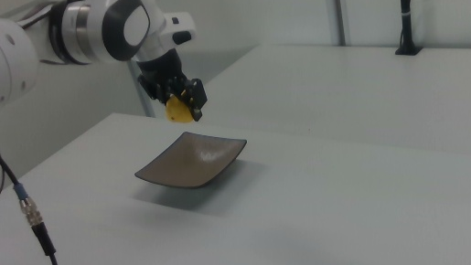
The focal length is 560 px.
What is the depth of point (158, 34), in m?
0.963
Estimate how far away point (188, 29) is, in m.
0.982
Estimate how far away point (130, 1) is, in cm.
87.2
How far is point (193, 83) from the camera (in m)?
1.041
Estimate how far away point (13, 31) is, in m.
0.654
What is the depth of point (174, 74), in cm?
103.1
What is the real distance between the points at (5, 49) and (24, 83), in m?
0.046
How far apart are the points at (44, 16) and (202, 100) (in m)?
0.321
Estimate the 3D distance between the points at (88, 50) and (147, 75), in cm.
17.1
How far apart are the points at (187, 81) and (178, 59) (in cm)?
4.3
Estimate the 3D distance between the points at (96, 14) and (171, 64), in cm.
19.8
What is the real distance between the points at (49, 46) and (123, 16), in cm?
13.0
